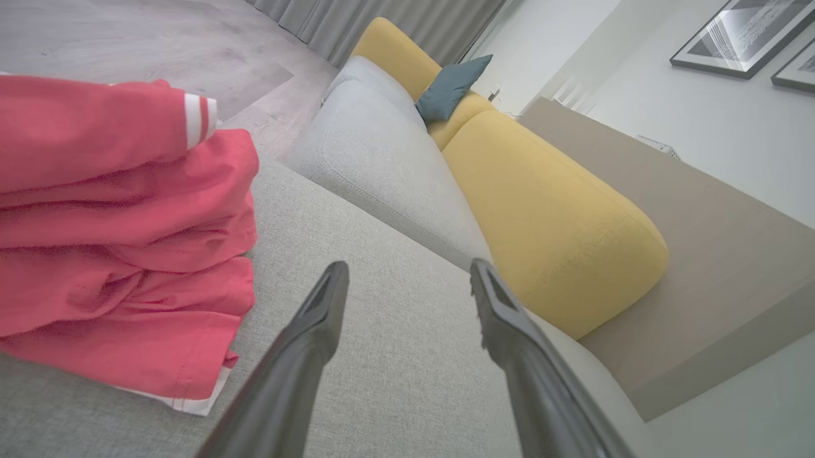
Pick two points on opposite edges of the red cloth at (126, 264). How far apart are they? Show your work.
Physical size: about 14.6 cm
Opposite edges: (124, 387), (129, 83)
Size in the image = sqrt((129 - 124)^2 + (387 - 83)^2) = 304 px
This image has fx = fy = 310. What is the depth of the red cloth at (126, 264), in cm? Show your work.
Distance from the camera = focal length * physical size / size in the image = 310 * 14.6 / 304 = 14.9 cm
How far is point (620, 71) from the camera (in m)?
1.72
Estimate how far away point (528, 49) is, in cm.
218.1
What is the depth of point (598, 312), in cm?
83.4
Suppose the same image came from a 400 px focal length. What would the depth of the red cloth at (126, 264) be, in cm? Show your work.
Distance from the camera = focal length * physical size / size in the image = 400 * 14.6 / 304 = 19.2 cm
